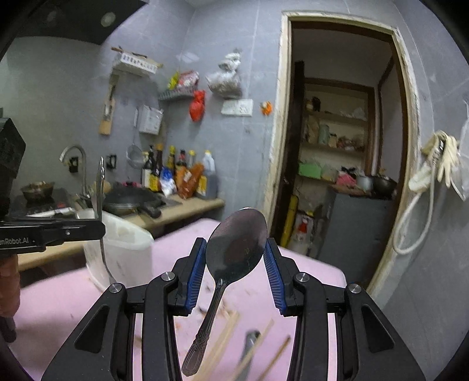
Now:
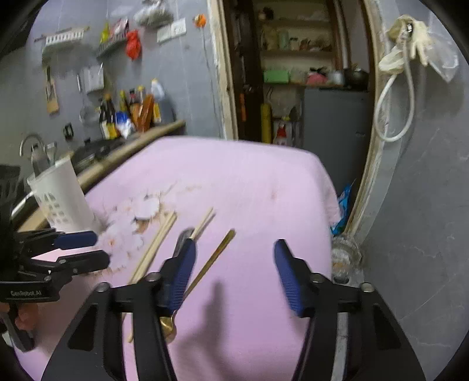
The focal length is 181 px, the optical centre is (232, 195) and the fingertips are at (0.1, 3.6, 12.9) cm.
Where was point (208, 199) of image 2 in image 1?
[266, 307]
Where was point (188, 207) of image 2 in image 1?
[250, 310]
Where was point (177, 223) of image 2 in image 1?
[241, 322]
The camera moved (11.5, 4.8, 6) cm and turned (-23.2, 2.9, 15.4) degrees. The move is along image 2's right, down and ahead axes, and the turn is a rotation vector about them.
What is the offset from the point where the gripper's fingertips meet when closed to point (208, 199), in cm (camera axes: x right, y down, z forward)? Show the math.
In image 1: (266, 307)
Lens distortion: too large to triangulate
Depth by eye ≈ 26.9 cm
Right of the camera = (x - centre x) × depth / focal length = (208 - 232) × 26.9 / 181 = -3.6 cm
Down from the camera = (y - centre y) × depth / focal length = (199 - 195) × 26.9 / 181 = 0.6 cm
From the fingertips = (right, down, depth) - fingertips = (-3.6, 0.6, 26.9) - (0.1, 3.6, 12.9) = (-3.7, -3.0, 14.0) cm
If I closed now, would that point be between the fingertips? no
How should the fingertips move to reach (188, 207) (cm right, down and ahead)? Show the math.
In image 1: (250, 310)
Lens distortion: too large to triangulate
Depth by eye ≈ 25.9 cm
Right of the camera = (x - centre x) × depth / focal length = (188 - 232) × 25.9 / 181 = -6.3 cm
Down from the camera = (y - centre y) × depth / focal length = (207 - 195) × 25.9 / 181 = 1.7 cm
From the fingertips = (right, down, depth) - fingertips = (-6.3, 1.7, 25.9) - (0.1, 3.6, 12.9) = (-6.4, -1.9, 13.0) cm
If I closed now, would that point be between the fingertips? no
